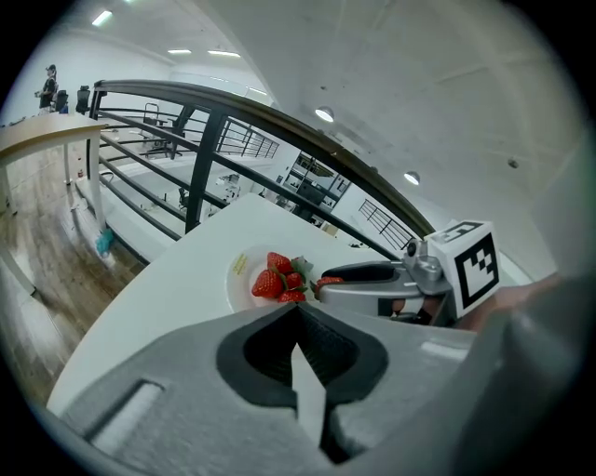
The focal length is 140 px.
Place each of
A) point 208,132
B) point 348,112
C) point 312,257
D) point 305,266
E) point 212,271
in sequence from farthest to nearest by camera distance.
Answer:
point 348,112 → point 208,132 → point 312,257 → point 305,266 → point 212,271

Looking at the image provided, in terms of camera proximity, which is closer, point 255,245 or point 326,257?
point 255,245

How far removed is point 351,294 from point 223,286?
13.9cm

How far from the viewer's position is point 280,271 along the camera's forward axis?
0.17m

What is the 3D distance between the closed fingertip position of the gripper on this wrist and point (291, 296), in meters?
0.04

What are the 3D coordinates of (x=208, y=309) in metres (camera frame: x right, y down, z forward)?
(-0.089, 0.074, 0.119)

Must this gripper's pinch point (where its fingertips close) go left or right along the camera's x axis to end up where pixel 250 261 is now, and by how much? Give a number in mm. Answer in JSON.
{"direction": "left", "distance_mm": 70}

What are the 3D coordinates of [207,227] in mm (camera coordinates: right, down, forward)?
(-138, -13, 198)

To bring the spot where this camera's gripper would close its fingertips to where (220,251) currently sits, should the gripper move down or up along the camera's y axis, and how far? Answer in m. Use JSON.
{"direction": "up", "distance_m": 0.032}

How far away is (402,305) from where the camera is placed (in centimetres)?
10.4

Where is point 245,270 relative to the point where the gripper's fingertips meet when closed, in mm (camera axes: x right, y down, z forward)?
(-72, -10, 58)

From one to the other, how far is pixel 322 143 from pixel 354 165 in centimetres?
12.6

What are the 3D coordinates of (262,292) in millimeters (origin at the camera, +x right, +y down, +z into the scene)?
(-37, 62, 145)

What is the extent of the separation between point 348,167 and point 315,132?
0.520 ft

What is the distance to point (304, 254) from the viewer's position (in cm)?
28.8

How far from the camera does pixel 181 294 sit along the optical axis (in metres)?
0.11

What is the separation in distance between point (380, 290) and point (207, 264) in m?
0.19

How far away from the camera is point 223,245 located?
19.2 cm

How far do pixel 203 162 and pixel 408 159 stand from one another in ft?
20.03

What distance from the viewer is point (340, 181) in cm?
708.2

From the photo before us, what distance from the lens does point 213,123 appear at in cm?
38.7

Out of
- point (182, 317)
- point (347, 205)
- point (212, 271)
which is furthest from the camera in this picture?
point (347, 205)

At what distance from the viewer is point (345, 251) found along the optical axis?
0.41 metres

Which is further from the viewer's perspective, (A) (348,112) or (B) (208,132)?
(A) (348,112)

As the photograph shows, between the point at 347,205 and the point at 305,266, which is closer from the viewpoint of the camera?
the point at 305,266

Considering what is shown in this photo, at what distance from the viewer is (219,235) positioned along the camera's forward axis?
0.658 feet

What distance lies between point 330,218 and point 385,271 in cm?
40.0
